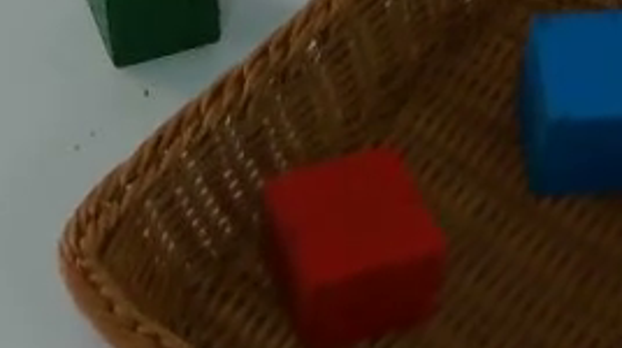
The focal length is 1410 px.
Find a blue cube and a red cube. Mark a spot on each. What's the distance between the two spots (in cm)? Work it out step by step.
Blue cube: pixel (604, 100), depth ~ 50.8 cm
Red cube: pixel (358, 251), depth ~ 47.6 cm
Offset across the image ~ 10.6 cm
Depth offset = 50.8 - 47.6 = 3.2 cm
Total distance = sqrt(offset across the image**2 + depth offset**2) = sqrt(10.6**2 + 3.2**2) = 11.1 cm
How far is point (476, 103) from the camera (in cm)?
57.8
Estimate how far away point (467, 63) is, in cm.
59.0
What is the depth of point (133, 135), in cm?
58.9
